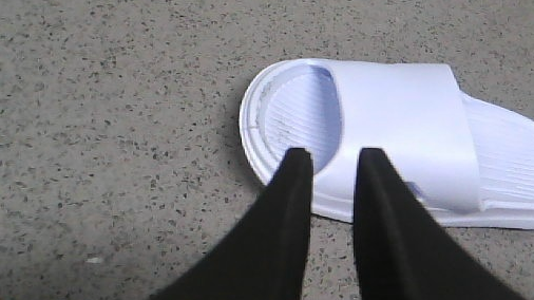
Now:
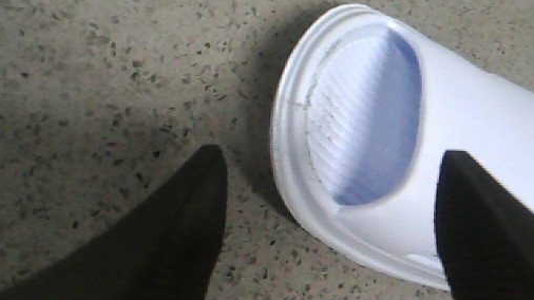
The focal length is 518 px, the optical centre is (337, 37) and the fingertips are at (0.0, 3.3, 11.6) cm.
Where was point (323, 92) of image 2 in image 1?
[274, 118]
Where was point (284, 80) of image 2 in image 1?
[241, 120]
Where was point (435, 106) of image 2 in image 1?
[349, 95]
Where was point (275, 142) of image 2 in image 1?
[249, 156]
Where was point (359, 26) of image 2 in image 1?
[282, 71]
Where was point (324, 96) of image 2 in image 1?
[276, 121]
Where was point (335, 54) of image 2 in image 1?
[273, 93]
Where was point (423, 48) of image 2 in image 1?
[333, 66]
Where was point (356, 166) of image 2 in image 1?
[321, 153]
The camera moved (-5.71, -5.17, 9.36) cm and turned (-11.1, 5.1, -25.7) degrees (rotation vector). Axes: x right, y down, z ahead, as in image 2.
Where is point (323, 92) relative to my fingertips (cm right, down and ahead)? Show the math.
Match in image 1: (274, 118)
Lens distortion: small
Without the rotation = (274, 118) rotated by (11.1, -5.1, 25.7) degrees = (221, -25)
Parallax in y = -25 − 92 = -117 px
Pixels from centre = -25 − 37 = -62 px
Depth = (focal length × move down − pixels from centre × move ahead) / parallax = (518 × (-5.17) − (-62) × 9.36) / (-117) = (-2678.06 − (-580.32)) / (-117) = -2097.74 / (-117) = 17.9 cm
Right of the camera = (x − centre x) × depth / focal length = (323 − 337) × 17.9 / 518 = -0.5 cm
Down from the camera = (y − centre y) × depth / focal length = (92 − 37) × 17.9 / 518 = 1.9 cm
From the fingertips = (right, down, depth) − fingertips = (-0.5, 1.9, 17.9) − (0.0, 3.3, 11.6) = (-0.5, -1.4, 6.3) cm
Between the fingers? no
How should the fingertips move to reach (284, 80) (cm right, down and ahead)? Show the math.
Match in image 1: (241, 120)
Lens distortion: small
Without the rotation = (241, 120) rotated by (11.1, -5.1, 25.7) degrees = (189, -38)
Parallax in y = -38 − 80 = -118 px
Pixels from centre = -38 − 37 = -75 px
Depth = (focal length × move down − pixels from centre × move ahead) / parallax = (518 × (-5.17) − (-75) × 9.36) / (-118) = (-2678.06 − (-702)) / (-118) = -1976.06 / (-118) = 16.7 cm
Right of the camera = (x − centre x) × depth / focal length = (284 − 337) × 16.7 / 518 = -1.7 cm
Down from the camera = (y − centre y) × depth / focal length = (80 − 37) × 16.7 / 518 = 1.4 cm
From the fingertips = (right, down, depth) − fingertips = (-1.7, 1.4, 16.7) − (0.0, 3.3, 11.6) = (-1.7, -1.9, 5.1) cm
Between the fingers? no
